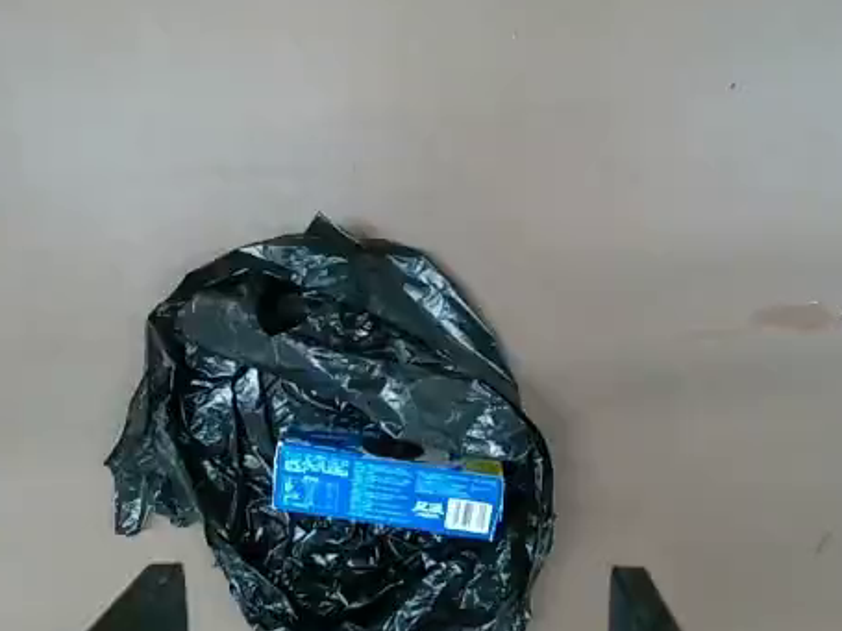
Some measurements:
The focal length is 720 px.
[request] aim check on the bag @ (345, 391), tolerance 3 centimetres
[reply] nope
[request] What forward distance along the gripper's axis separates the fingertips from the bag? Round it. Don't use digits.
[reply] thirty-five centimetres
